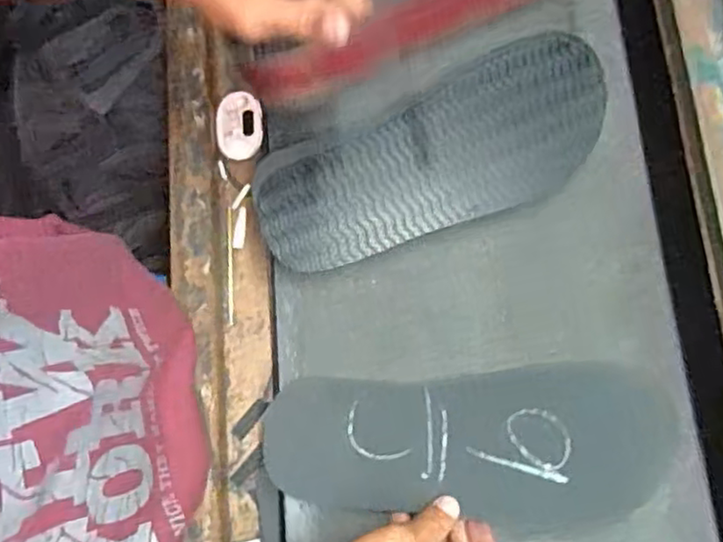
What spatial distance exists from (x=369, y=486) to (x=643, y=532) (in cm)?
19.5

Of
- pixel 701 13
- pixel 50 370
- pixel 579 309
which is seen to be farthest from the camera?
pixel 579 309

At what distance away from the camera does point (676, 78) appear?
459 mm

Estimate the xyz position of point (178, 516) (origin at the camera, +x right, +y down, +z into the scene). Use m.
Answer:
(-0.120, 0.161, 0.434)

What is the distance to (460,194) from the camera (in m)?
0.504

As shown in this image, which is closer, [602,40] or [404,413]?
[404,413]

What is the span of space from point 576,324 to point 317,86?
26.7cm

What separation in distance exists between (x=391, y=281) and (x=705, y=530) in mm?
285

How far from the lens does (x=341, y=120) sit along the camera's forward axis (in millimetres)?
527

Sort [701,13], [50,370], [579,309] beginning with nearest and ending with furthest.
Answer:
[50,370] → [701,13] → [579,309]

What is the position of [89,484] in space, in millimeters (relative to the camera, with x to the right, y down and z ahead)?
(-149, 117, 361)

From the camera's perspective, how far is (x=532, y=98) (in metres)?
0.521

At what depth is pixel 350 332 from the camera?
505mm

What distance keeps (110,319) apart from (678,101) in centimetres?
40.9

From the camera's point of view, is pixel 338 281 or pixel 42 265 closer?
pixel 42 265

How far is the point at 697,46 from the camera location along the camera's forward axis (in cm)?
44.5

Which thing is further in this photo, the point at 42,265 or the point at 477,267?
the point at 477,267

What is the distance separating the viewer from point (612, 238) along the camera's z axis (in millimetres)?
515

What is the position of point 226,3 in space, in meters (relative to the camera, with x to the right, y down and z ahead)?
(-0.074, -0.147, 0.363)

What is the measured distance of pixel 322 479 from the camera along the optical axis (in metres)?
0.474

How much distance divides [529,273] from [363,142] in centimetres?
16.3

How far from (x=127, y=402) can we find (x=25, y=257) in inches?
4.67

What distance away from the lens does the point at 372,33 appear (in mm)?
372
